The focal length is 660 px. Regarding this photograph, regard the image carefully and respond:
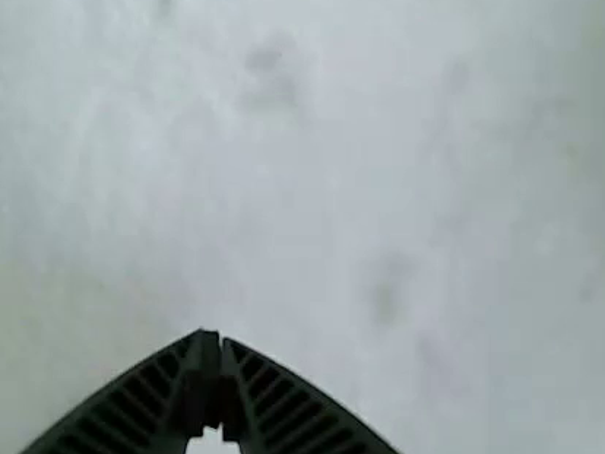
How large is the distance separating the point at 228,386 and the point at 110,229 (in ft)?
0.201

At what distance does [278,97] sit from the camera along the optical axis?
0.163m

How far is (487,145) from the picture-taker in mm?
161

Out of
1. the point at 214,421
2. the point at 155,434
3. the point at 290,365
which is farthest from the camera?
the point at 290,365

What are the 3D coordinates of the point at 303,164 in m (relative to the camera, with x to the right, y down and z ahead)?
(0.000, -0.015, 0.160)

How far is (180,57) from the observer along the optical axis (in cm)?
16.5

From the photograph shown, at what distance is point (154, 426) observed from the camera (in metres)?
0.102

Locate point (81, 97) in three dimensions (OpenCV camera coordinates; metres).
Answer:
(-0.055, -0.033, 0.163)

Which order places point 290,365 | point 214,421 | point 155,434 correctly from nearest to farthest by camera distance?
point 155,434 < point 214,421 < point 290,365

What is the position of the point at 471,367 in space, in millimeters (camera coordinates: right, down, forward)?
(38, 32, 153)

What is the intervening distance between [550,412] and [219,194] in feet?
0.297

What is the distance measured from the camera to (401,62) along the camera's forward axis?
0.538 feet

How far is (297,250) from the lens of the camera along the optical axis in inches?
6.19

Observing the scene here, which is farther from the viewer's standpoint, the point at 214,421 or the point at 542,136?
the point at 542,136

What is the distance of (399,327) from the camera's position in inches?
6.07

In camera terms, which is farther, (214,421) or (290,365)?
(290,365)

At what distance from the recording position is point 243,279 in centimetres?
15.6

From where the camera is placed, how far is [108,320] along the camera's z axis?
0.508 feet

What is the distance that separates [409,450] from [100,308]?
7.9cm

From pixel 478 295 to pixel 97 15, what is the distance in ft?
0.381

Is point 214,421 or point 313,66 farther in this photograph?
point 313,66

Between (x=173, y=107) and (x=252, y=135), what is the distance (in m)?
0.021

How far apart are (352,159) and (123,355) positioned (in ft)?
0.237
